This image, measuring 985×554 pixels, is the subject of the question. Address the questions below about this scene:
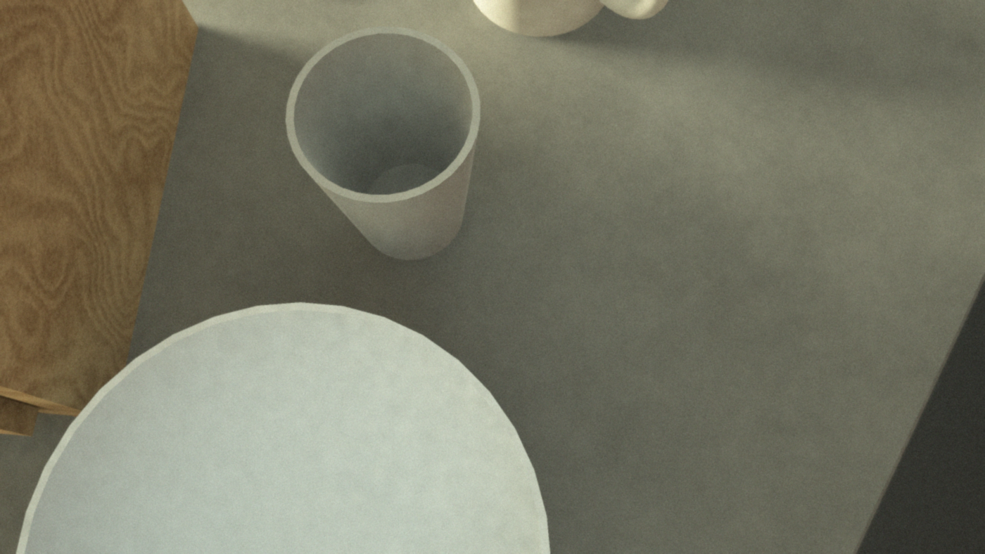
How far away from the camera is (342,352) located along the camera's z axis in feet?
1.20

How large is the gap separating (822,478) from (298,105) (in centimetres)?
27.3

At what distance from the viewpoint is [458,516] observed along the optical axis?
1.220 ft

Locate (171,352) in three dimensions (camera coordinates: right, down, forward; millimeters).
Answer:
(-124, 29, 340)

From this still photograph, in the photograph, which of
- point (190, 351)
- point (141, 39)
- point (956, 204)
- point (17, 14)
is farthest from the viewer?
point (956, 204)

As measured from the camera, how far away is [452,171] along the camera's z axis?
322mm

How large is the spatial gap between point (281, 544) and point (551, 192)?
0.666 ft

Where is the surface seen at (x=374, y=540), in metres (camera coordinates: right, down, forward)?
(-0.051, 0.114, 0.379)

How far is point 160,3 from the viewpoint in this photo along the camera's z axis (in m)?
0.41

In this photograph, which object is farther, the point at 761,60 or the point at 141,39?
the point at 761,60

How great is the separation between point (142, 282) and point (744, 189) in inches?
11.49

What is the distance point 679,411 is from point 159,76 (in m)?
0.29

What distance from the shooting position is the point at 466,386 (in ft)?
1.11

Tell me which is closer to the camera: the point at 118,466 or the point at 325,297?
the point at 118,466

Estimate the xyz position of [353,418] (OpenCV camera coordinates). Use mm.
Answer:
(-61, 62, 386)

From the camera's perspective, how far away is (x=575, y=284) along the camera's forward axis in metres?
0.41

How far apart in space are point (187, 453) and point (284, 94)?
7.25 inches

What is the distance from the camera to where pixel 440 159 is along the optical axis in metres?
0.42

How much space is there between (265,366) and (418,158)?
12.4 centimetres

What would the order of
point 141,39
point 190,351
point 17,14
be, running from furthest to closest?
point 141,39
point 190,351
point 17,14

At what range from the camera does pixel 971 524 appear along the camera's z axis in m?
1.04

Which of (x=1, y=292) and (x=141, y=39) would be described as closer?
(x=1, y=292)

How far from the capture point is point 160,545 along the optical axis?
14.48 inches
